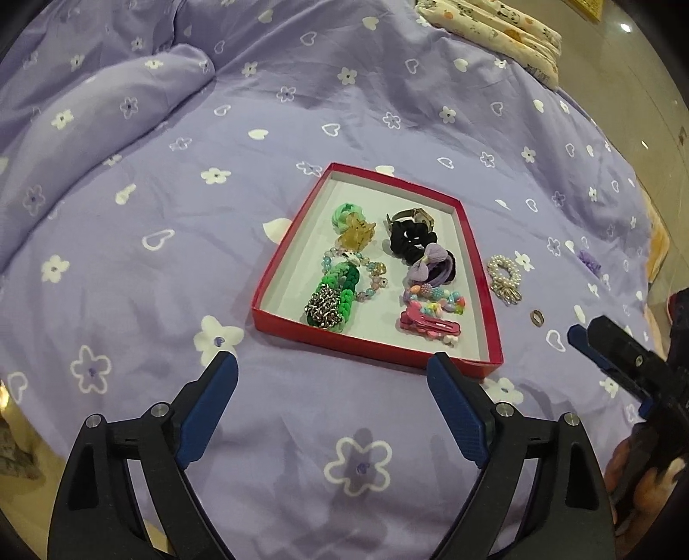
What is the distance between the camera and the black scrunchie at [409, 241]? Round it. Approximately 29 cm.
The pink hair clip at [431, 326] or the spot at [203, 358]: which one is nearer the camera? The spot at [203, 358].
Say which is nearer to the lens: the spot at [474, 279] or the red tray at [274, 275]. The red tray at [274, 275].
